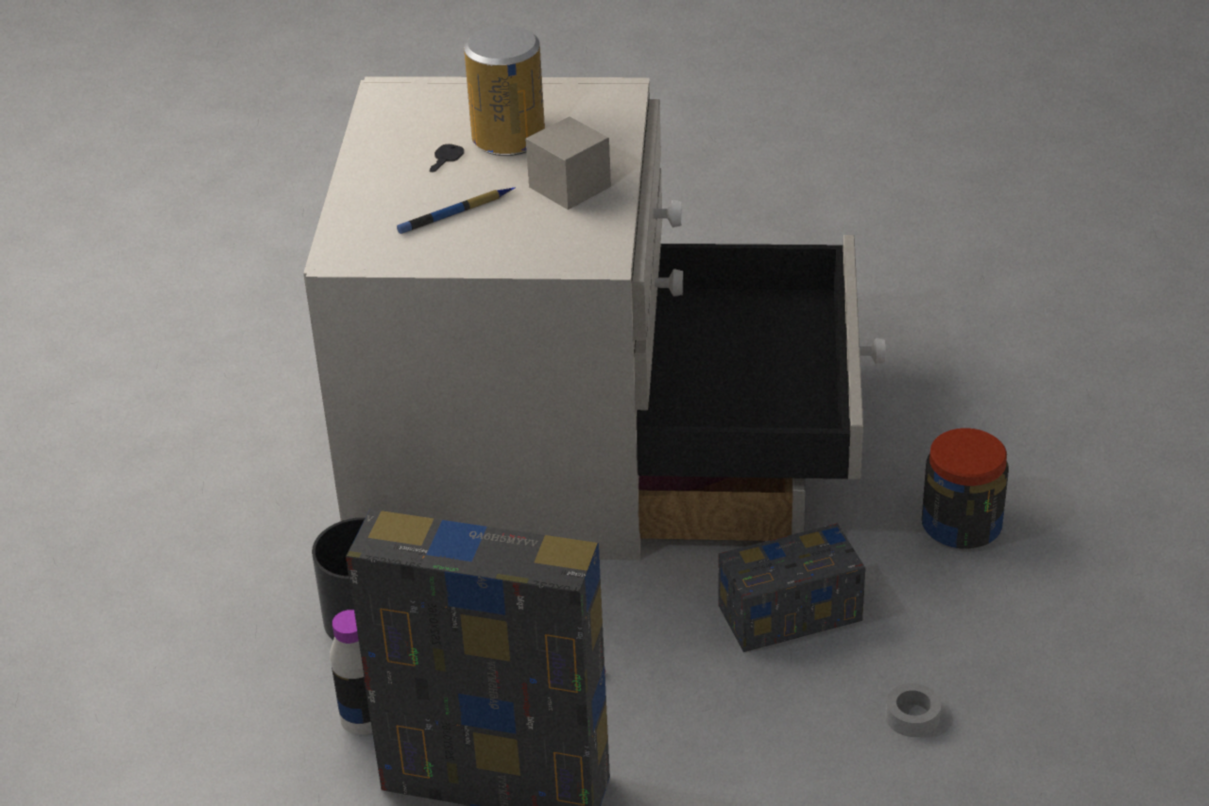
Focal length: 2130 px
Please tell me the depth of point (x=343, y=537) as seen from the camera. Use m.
Its depth is about 2.09 metres.
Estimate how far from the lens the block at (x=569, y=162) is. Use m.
2.01 metres.
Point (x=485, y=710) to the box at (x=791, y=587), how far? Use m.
About 0.35 metres apart.
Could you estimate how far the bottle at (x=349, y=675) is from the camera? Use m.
The depth is 1.94 metres.
